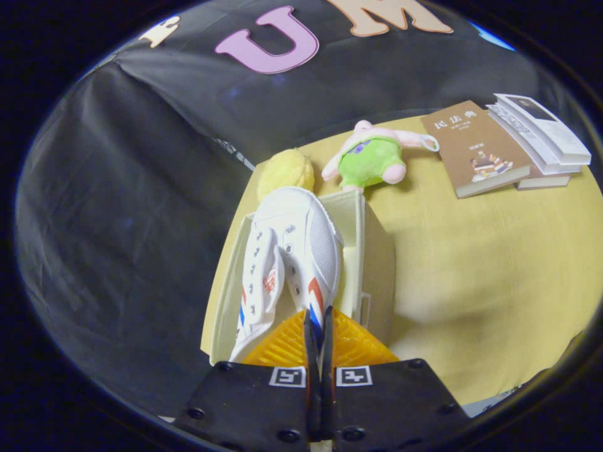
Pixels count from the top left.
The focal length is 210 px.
Of the spot at pixel (387, 93) and the spot at pixel (273, 338), the one in front from the camera's view is the spot at pixel (273, 338).
How much farther the spot at pixel (221, 159) is than the spot at pixel (389, 142) from the camera: 0.495 m.
The camera sees the spot at pixel (302, 172) at a depth of 0.465 m.
The spot at pixel (391, 106) lies at roughly 0.532 m from the camera.
